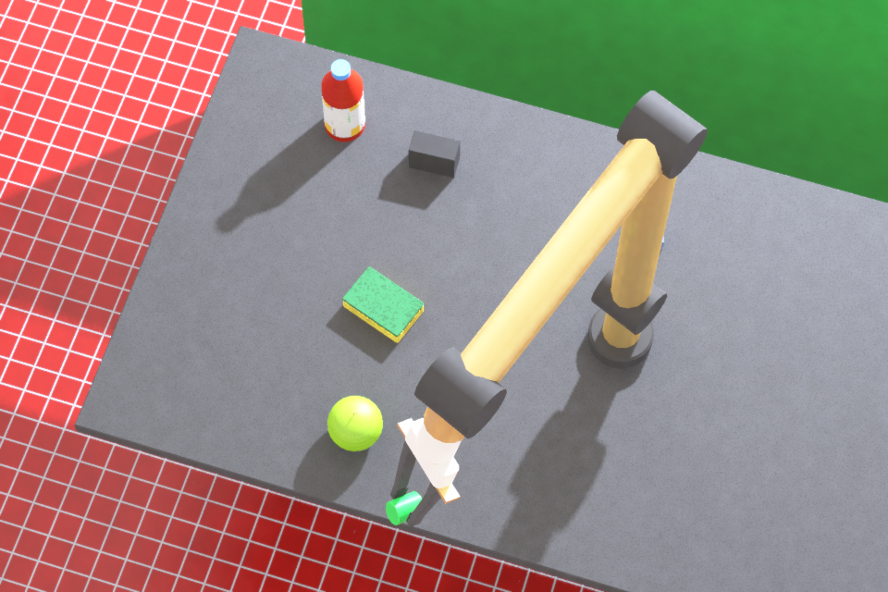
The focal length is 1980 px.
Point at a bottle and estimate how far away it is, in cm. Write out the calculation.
Position in the image: (343, 102)
Edge pixels: (323, 102), (363, 98)
Size in the image = sqrt((363 - 323)**2 + (102 - 98)**2) = 40 px
Real size ~ 6.3 cm
Distance = focal length * real size / size in the image = 1980 * 6.3 / 40 = 311.9 cm
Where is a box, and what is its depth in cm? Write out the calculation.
Position in the image: (434, 154)
Edge pixels: (409, 148), (458, 159)
Size in the image = sqrt((458 - 409)**2 + (159 - 148)**2) = 50 px
Real size ~ 8.2 cm
Distance = focal length * real size / size in the image = 1980 * 8.2 / 50 = 324.7 cm
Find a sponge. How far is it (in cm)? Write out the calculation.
Position in the image: (383, 304)
Edge pixels: (354, 284), (412, 324)
Size in the image = sqrt((412 - 354)**2 + (324 - 284)**2) = 70 px
Real size ~ 11.2 cm
Distance = focal length * real size / size in the image = 1980 * 11.2 / 70 = 316.8 cm
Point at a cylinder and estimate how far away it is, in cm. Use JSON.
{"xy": [401, 507], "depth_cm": 263.3}
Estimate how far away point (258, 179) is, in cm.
321.3
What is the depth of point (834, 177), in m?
3.741
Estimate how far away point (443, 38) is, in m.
3.726
